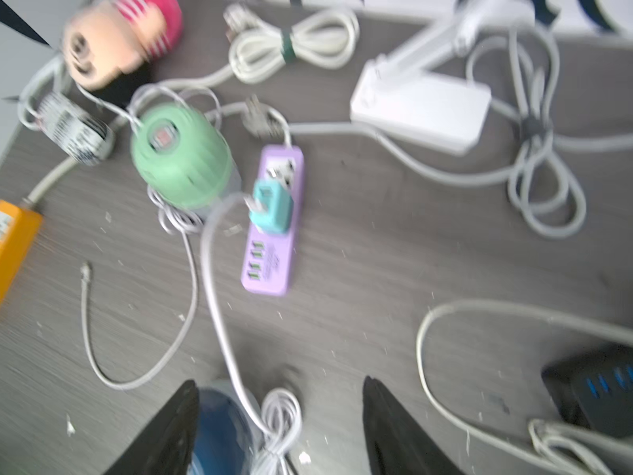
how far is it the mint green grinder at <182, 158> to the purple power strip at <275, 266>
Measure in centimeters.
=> about 13 centimeters
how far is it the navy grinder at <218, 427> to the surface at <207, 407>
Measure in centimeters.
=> about 2 centimeters
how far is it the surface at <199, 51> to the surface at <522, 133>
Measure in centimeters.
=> about 45 centimeters
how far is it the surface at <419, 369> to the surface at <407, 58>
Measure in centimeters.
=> about 29 centimeters
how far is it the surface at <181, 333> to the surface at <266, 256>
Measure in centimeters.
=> about 14 centimeters
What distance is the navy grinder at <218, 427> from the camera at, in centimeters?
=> about 19 centimeters
